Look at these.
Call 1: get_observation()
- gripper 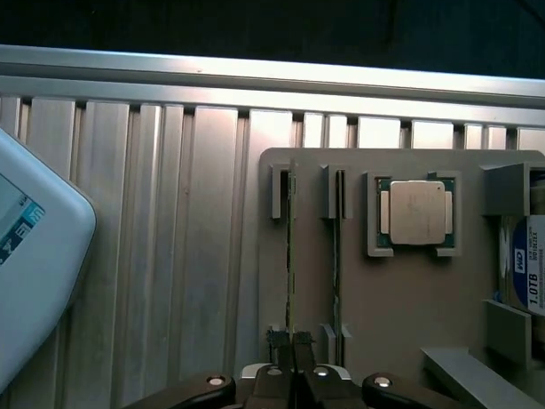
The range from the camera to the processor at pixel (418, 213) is 9.2 inches.
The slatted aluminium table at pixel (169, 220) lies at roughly 10.0 inches from the camera.
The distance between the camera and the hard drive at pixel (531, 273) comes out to 8.3 inches.
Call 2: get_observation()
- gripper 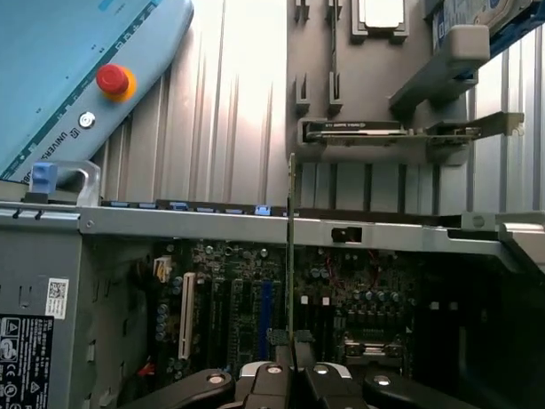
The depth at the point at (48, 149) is 14.1 inches.
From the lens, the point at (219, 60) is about 16.0 inches away.
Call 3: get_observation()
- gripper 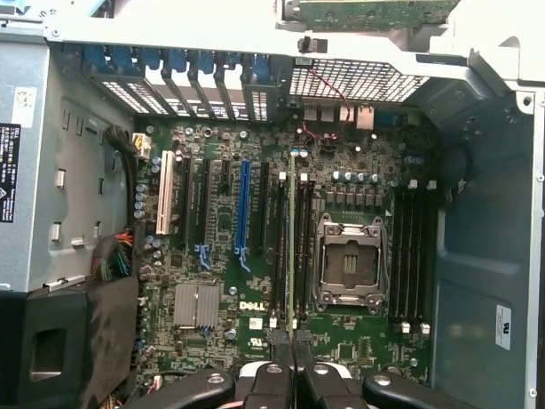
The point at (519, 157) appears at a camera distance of 9.8 inches.
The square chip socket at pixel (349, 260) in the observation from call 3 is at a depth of 14.5 inches.
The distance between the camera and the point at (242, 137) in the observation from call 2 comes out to 15.7 inches.
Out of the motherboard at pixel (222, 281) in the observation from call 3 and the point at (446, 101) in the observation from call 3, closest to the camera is the point at (446, 101) in the observation from call 3.
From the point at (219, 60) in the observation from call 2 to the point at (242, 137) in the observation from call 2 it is 3.7 inches.
